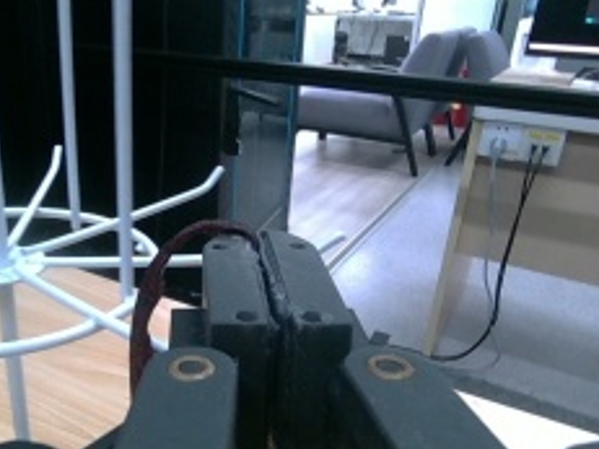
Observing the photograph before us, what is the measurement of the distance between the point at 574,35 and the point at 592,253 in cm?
58.5

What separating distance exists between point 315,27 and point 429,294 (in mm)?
3335

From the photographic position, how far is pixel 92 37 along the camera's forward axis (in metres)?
1.320

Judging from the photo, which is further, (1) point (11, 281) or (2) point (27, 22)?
(2) point (27, 22)

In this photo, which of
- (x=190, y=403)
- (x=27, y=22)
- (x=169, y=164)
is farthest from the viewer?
(x=169, y=164)

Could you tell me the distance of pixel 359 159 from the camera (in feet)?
11.953

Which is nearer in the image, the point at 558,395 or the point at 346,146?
the point at 558,395

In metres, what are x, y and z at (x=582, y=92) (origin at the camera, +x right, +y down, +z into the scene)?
(0.451, -0.213, 1.005)

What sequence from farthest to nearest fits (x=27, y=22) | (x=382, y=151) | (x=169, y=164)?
(x=382, y=151), (x=169, y=164), (x=27, y=22)

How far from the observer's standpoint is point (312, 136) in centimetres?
415.8

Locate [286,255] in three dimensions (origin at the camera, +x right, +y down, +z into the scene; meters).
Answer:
(-0.003, 0.006, 0.107)

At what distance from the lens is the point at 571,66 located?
5.707ft

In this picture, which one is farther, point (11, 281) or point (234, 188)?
point (234, 188)

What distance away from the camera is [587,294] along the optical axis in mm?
2192

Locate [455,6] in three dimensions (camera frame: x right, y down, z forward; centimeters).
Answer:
(112.2, -160.5, 446.4)

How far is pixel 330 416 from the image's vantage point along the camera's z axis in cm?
8.1

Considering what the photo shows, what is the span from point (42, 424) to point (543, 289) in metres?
2.123

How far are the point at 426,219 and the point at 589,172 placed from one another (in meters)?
1.379

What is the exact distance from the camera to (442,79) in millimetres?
1067

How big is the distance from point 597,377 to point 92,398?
167.6cm

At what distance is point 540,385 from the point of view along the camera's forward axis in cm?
165.4

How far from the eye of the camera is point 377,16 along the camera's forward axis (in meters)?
4.568

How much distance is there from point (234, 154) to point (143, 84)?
1.122 feet
